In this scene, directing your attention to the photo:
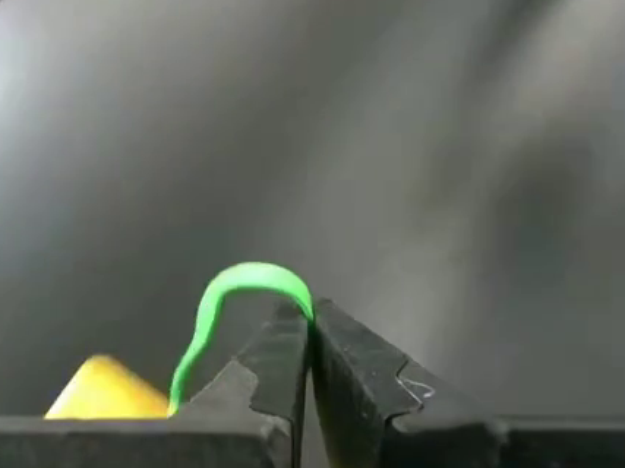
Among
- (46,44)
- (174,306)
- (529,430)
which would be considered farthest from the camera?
(46,44)

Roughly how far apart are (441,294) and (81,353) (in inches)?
8.86

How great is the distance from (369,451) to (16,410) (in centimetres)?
28.6

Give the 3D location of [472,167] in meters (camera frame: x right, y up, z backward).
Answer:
(0.106, 0.045, -0.330)

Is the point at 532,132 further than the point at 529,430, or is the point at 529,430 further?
the point at 532,132

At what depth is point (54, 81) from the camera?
1.071 ft

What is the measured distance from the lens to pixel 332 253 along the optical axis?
305 millimetres

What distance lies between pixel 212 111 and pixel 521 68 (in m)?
0.224

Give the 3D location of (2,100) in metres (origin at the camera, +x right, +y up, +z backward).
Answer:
(-0.224, 0.097, -0.319)

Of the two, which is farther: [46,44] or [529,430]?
[46,44]

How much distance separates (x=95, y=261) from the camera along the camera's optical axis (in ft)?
0.962

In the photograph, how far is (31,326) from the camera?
279mm

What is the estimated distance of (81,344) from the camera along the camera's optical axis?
10.96 inches

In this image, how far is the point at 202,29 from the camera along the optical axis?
34.7cm

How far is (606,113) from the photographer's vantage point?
35.0 cm

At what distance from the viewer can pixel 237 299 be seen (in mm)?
291

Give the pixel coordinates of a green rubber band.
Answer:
(258,275)

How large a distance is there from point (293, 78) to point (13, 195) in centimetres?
21.0
